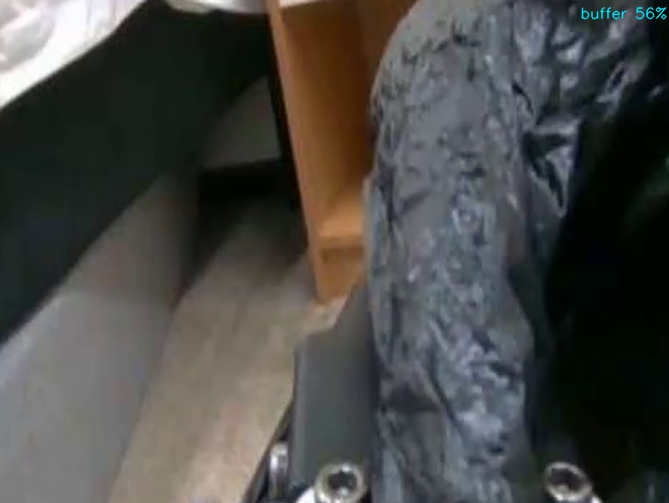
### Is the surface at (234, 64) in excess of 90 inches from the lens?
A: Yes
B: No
B

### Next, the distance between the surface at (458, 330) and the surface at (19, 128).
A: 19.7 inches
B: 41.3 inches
A

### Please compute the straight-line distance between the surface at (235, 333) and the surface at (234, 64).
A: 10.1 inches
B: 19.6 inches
A

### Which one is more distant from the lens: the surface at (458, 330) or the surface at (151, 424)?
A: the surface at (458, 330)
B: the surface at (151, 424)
B

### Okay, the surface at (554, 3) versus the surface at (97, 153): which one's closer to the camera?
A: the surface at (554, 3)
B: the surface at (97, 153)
A

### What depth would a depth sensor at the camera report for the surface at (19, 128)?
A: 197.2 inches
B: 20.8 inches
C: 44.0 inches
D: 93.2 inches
B

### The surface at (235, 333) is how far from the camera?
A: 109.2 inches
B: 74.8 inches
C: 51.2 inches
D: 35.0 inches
D

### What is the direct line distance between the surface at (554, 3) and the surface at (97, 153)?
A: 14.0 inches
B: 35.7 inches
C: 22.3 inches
C

